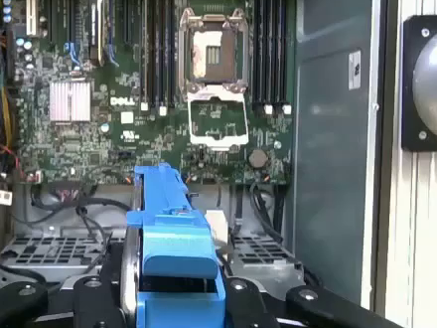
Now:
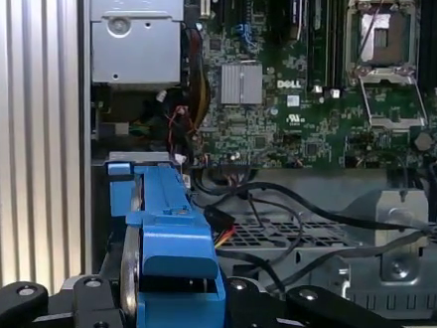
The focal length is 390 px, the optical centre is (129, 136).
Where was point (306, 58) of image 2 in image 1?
[139, 75]
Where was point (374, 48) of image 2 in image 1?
[207, 65]
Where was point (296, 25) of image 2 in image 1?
[95, 46]
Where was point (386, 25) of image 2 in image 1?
[218, 42]
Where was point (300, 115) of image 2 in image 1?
[134, 132]
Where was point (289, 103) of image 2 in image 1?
[123, 120]
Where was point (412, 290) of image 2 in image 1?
hidden
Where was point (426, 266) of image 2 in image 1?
hidden
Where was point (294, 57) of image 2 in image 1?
[127, 74]
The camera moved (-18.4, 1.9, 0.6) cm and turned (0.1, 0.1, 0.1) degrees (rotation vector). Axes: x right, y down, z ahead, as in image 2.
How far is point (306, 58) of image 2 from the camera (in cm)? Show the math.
Match in image 1: (139, 75)
Lens distortion: small
Without the rotation = (139, 75) rotated by (-0.1, -0.1, -0.1) degrees = (138, 76)
Parallax in x = 138 − 306 = -168 px
Pixels from centre = 138 − 129 = 9 px
Depth = (focal length × move right − pixels from centre × move ahead) ÷ parallax = (390 × (-18.4) − 9 × 0.6) ÷ (-168) = (-7176 − 5.4) ÷ (-168) = -7181.4 ÷ (-168) = 42.7 cm
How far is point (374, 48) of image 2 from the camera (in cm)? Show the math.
Match in image 1: (207, 65)
Lens distortion: small
Without the rotation = (207, 65) rotated by (-0.1, -0.1, -0.1) degrees = (206, 66)
Parallax in x = 206 − 374 = -168 px
Pixels from centre = 206 − 129 = 77 px
Depth = (focal length × move right − pixels from centre × move ahead) ÷ parallax = (390 × (-18.4) − 77 × 0.6) ÷ (-168) = (-7176 − 46.2) ÷ (-168) = -7222.2 ÷ (-168) = 43.0 cm
